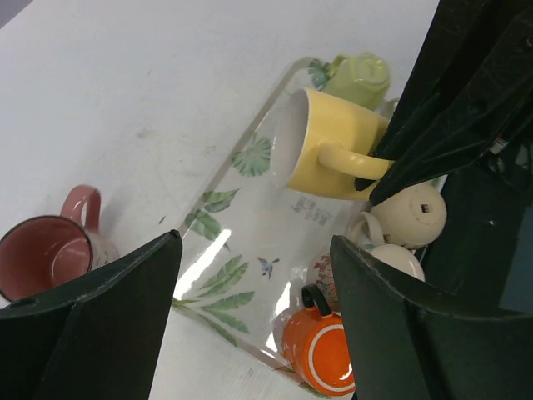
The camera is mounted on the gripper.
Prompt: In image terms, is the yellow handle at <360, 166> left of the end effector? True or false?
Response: False.

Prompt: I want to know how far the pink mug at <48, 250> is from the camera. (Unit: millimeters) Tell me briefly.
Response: It's roughly 377 millimeters from the lens.

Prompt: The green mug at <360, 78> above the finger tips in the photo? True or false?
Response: True.

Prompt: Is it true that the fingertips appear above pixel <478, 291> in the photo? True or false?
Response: True.

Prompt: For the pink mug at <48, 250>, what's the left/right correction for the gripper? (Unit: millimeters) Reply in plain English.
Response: 248 millimeters to the left to line up with the pink mug at <48, 250>.

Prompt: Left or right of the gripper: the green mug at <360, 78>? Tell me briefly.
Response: Right!

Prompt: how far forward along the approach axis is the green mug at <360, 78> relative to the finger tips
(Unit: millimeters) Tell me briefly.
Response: 310 millimeters ahead.

